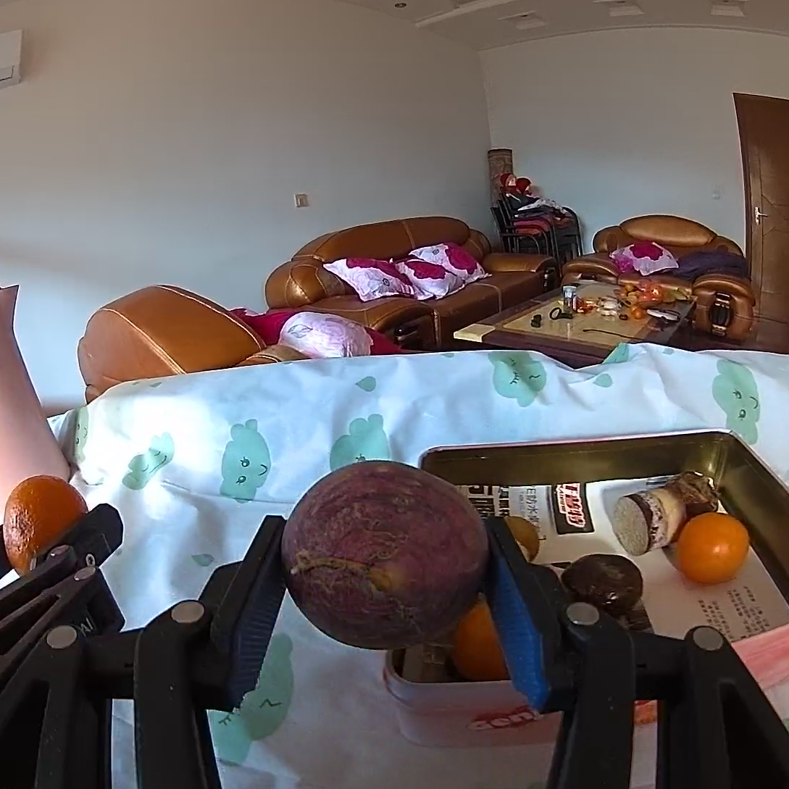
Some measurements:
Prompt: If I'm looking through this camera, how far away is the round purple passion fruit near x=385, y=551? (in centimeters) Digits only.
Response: 9

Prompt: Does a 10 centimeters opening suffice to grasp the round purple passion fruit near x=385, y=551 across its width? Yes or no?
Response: yes

